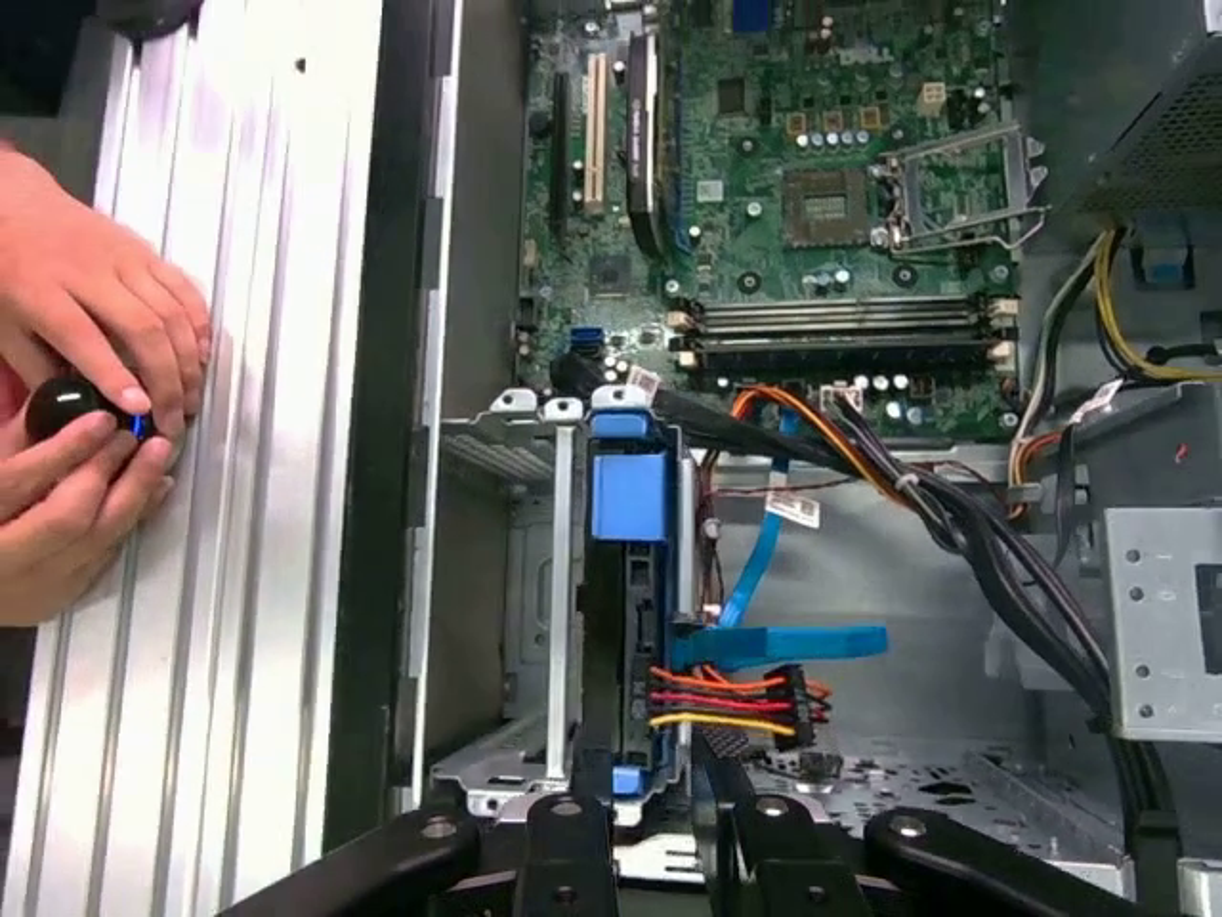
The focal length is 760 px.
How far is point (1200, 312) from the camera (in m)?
0.358
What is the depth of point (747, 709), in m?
0.225
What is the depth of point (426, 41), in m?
0.254
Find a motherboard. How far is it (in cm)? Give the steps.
Location: (774, 199)
Endpoints: (525, 198), (1036, 225)
Apparent span = sqrt((1036 - 525)^2 + (225 - 198)^2) = 512 px
Real span ≈ 25.5 cm
Depth = focal length * real span / apparent span = 760 * 25.5 / 512 = 37.9 cm
